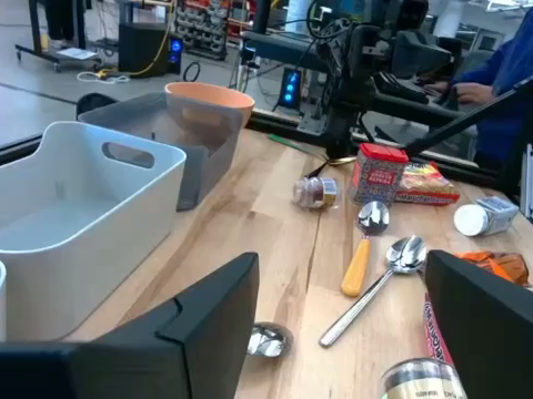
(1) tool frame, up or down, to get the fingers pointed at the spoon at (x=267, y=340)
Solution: down
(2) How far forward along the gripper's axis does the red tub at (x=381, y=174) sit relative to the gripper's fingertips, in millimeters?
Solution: 403
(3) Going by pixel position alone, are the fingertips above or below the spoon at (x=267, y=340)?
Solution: above
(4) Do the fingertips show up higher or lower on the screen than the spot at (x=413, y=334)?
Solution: higher
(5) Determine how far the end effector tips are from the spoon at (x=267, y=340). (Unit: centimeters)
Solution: 18.7
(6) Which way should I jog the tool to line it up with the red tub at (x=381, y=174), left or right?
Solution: right
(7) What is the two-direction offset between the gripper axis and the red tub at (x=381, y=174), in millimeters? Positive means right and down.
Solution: 88, 82
